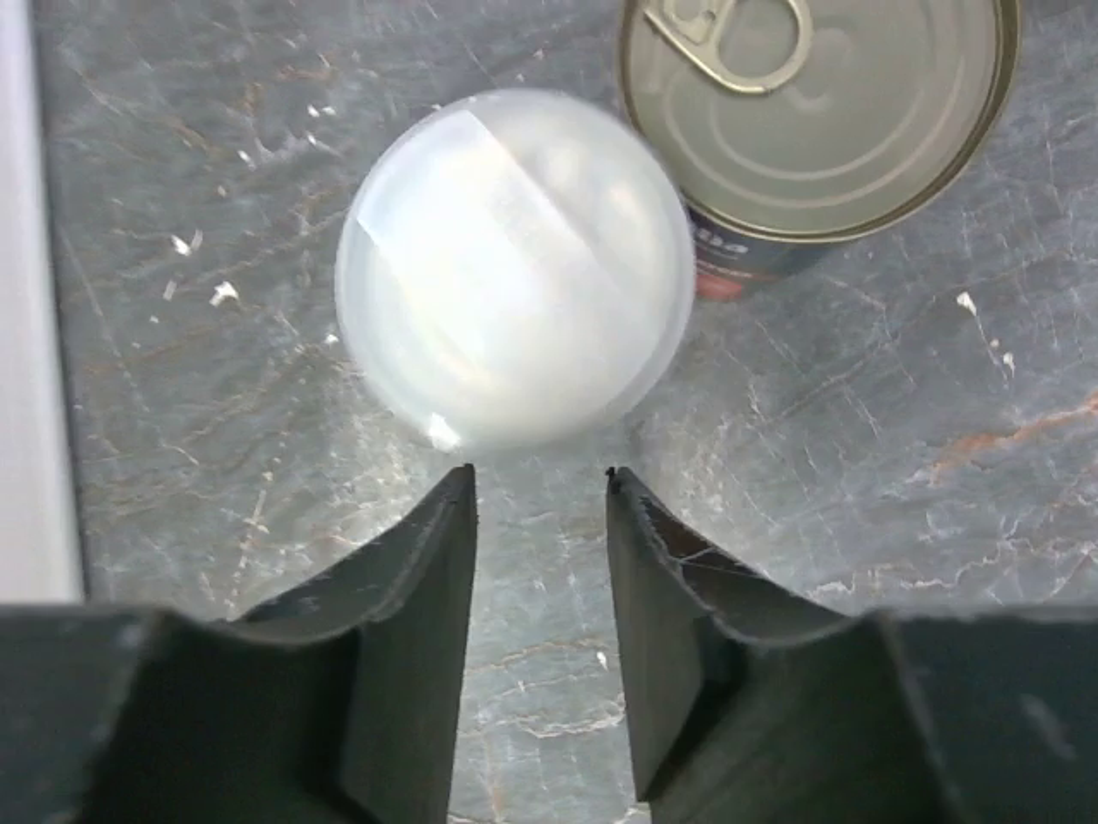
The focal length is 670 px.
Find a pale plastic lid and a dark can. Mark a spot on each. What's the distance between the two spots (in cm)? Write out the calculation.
Pale plastic lid: at (517, 258), depth: about 12.1 cm
Dark can: at (807, 124), depth: about 13.0 cm
Difference across the image: about 6.3 cm
Depth difference = 13.0 - 12.1 = 0.9 cm
Distance = sqrt(difference across the image^2 + depth difference^2) = sqrt(6.3^2 + 0.9^2) = 6.4 cm
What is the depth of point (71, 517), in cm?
25.9
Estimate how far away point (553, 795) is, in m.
0.252
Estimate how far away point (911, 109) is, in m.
0.127
